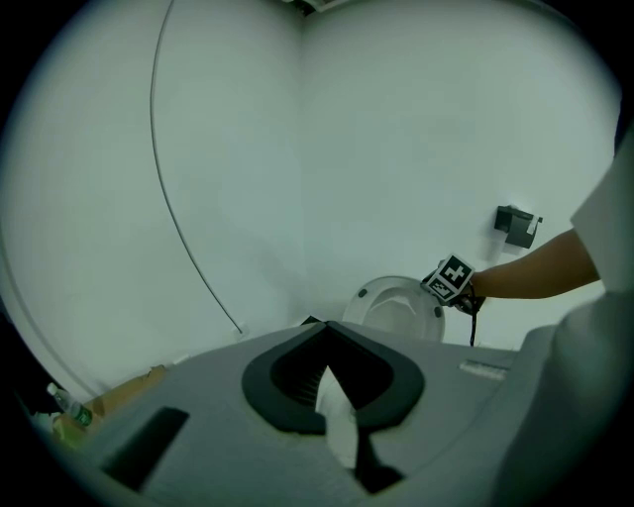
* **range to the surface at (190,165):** 15.3 inches
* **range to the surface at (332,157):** 27.7 inches
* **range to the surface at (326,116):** 25.0 inches
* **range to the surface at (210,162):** 17.5 inches
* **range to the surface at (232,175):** 20.8 inches
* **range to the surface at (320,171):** 30.2 inches
